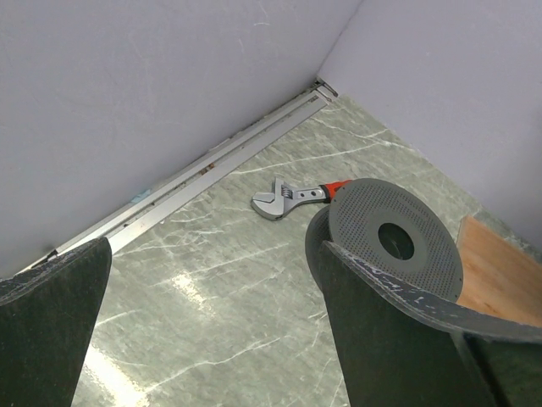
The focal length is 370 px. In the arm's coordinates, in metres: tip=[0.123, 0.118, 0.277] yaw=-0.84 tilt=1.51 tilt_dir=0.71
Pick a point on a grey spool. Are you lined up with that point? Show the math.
Grey spool: at (385, 226)
Where the gripper would land, going straight down: (134, 373)
Gap right in the picture ≈ 0.298 m
Gap up in the picture ≈ 0.192 m
Picture right, in the arm's axes = (cos(yaw), sin(yaw)) = (cos(-0.84), sin(-0.84)) = (0.667, -0.745)
Picture up, in the arm's axes = (-sin(yaw), cos(yaw)) = (0.745, 0.667)
Move = gap right · picture right + gap up · picture up = 0.298 · (0.667, -0.745) + 0.192 · (0.745, 0.667) = (0.342, -0.094) m
Goal = tip + move = (0.123, 0.118) + (0.342, -0.094) = (0.465, 0.024) m
Length of the move = √(0.342² + (-0.094)²) = 0.355 m
Lined up (within 0.02 m)? 0.355 ≥ 0.02, so no
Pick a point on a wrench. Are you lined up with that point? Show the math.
Wrench: at (273, 203)
Where the gripper would land, going straight down: (134, 373)
Gap right in the picture ≈ 0.155 m
Gap up in the picture ≈ 0.228 m
Picture right, in the arm's axes = (cos(yaw), sin(yaw)) = (cos(-0.84), sin(-0.84)) = (0.667, -0.745)
Picture up, in the arm's axes = (-sin(yaw), cos(yaw)) = (0.745, 0.667)
Move = gap right · picture right + gap up · picture up = 0.155 · (0.667, -0.745) + 0.228 · (0.745, 0.667) = (0.273, 0.037) m
Goal = tip + move = (0.123, 0.118) + (0.273, 0.037) = (0.396, 0.155) m
Length of the move = √(0.273² + 0.037²) = 0.275 m
Lined up (within 0.02 m)? 0.275 ≥ 0.02, so no
